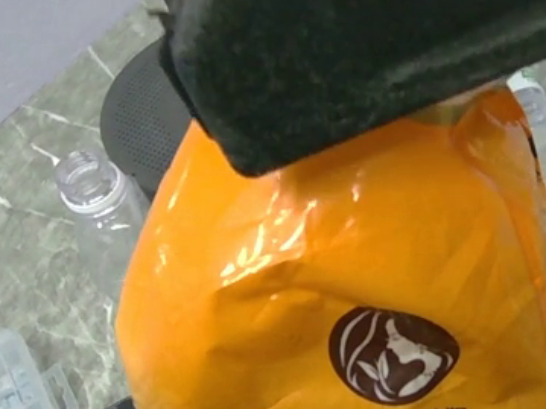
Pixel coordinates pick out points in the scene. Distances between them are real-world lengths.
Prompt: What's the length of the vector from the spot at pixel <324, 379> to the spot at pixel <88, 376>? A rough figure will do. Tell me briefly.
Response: ~20 in

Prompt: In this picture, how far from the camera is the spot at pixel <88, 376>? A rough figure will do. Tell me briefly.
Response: Close to 21 in.

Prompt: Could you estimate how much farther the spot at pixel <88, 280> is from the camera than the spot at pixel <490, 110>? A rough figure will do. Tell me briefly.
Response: The gap is 20 in.

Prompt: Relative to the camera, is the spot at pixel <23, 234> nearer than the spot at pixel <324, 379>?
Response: Nope.

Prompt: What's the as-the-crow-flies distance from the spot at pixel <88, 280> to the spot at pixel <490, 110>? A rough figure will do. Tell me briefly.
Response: Around 21 in, point to point.

